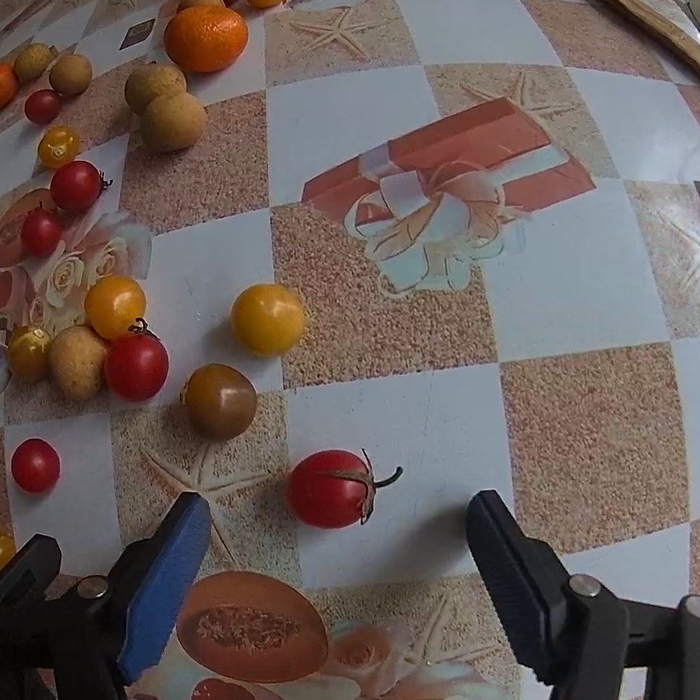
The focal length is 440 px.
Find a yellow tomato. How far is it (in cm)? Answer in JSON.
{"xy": [267, 315], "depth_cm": 11.9}
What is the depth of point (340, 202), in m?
0.137
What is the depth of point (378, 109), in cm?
14.0
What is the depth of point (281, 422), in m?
0.132
